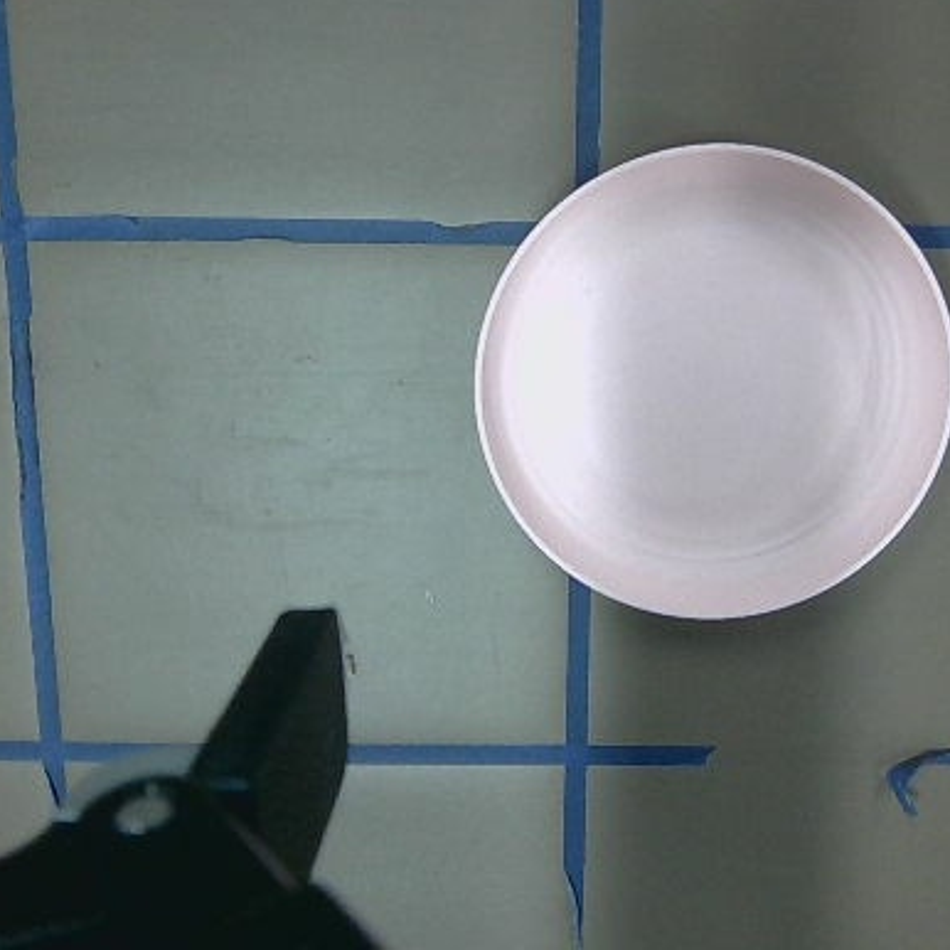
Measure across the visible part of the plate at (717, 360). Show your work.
True size ≈ 19.7 cm
Edge pixels: (716, 146), (716, 616)
Size in pixels = 616 - 146 = 470 px
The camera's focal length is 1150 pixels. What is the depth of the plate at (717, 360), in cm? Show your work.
Depth = focal length · true size / size in pixels = 1150 · 19.7 / 470 = 48.2 cm
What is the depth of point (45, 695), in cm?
51.7
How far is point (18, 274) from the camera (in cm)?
48.1
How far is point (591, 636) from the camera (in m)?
0.52
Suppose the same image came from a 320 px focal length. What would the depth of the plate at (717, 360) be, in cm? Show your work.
Depth = focal length · true size / size in pixels = 320 · 19.7 / 470 = 13.4 cm
